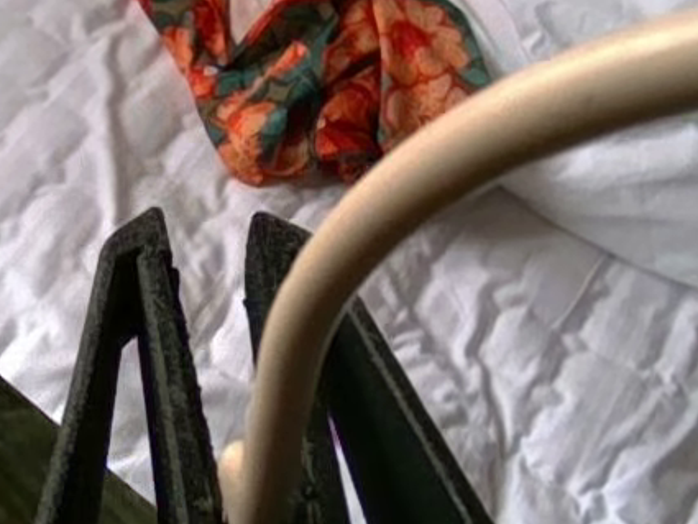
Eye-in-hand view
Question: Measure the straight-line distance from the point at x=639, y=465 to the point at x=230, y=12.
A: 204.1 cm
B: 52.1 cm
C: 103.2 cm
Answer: B

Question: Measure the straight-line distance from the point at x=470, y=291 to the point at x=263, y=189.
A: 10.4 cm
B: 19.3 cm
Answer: B

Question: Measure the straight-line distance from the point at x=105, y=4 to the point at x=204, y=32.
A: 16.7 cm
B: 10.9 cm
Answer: B

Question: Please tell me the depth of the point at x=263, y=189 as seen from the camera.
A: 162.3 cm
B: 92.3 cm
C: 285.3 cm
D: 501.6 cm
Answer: B

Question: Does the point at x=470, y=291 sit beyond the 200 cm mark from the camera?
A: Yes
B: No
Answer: B

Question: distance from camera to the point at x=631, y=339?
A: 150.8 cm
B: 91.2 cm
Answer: B

